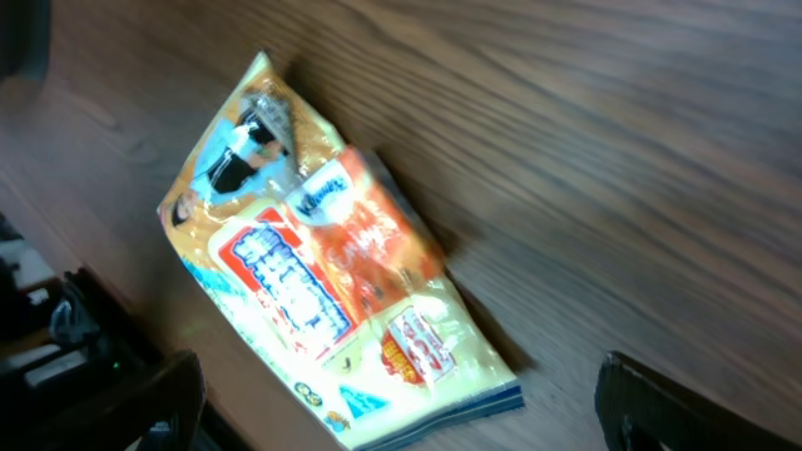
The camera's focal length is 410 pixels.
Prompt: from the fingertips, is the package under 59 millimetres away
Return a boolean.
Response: False

